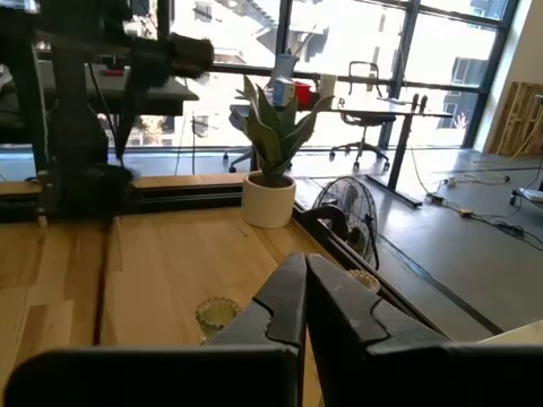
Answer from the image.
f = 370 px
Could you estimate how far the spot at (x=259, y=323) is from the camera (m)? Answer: 0.06
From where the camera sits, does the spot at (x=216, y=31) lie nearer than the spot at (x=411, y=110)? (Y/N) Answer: N
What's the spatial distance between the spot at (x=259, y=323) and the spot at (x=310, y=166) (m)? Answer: 3.75
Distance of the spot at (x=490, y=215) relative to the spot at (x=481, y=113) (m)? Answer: 2.65
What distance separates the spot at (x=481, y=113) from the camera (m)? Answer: 5.08
